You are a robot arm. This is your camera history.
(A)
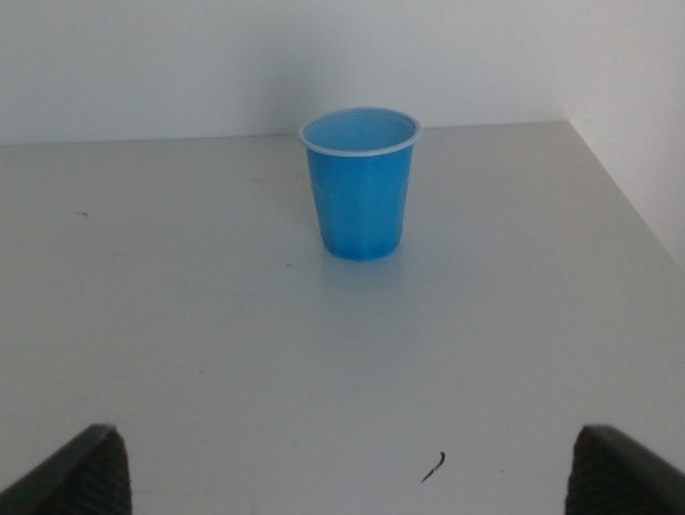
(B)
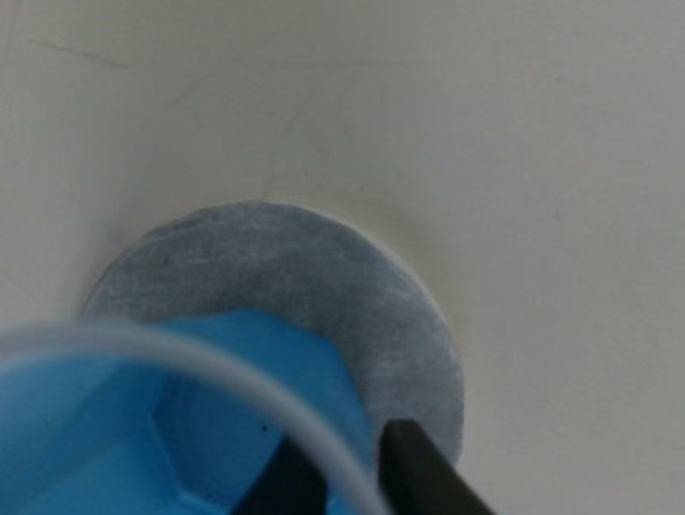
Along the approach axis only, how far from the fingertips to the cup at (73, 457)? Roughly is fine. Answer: 30 mm
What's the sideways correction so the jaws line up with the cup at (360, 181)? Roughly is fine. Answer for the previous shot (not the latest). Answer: right 20 mm
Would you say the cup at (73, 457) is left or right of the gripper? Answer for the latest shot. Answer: left
